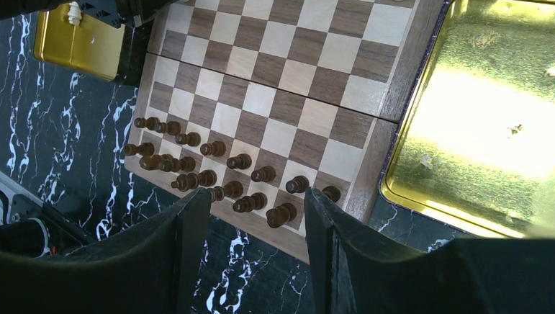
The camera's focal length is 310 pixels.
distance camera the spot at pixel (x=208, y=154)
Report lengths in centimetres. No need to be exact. Looks like 30 centimetres.
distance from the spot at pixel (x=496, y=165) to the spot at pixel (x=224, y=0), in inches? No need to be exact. Roughly 11 inches in a straight line.
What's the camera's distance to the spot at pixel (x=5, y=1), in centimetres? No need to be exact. Maybe 18 centimetres.
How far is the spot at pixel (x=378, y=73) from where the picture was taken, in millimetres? About 254 millimetres from the camera.
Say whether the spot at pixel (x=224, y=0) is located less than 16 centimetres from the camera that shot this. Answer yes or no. no
